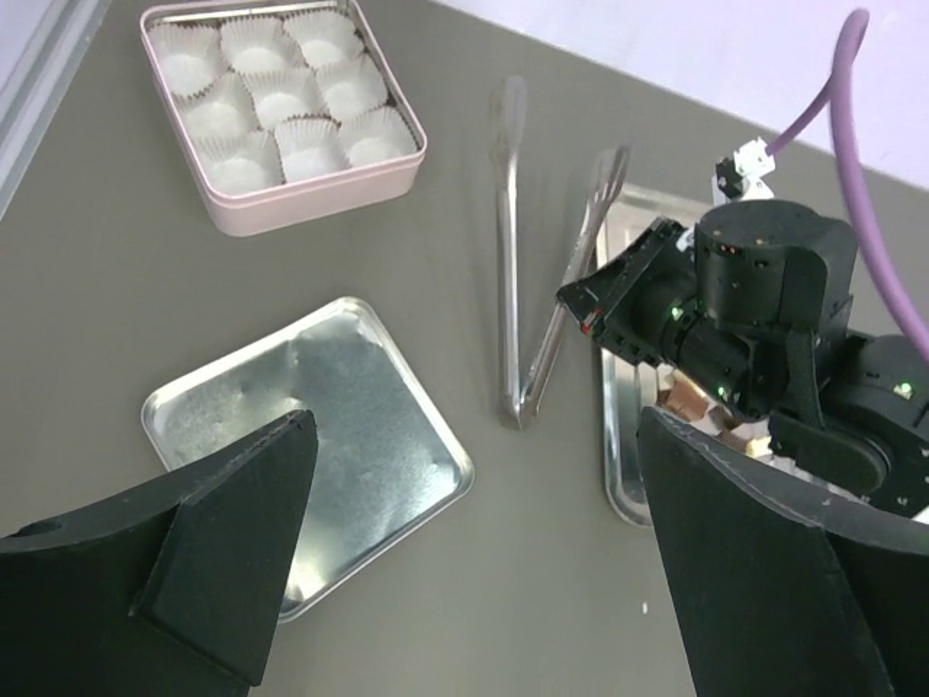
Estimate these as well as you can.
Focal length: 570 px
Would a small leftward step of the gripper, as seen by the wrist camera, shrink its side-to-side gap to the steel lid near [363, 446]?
Yes.

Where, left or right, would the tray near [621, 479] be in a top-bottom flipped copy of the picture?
Right.

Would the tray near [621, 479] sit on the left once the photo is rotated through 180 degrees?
Yes.

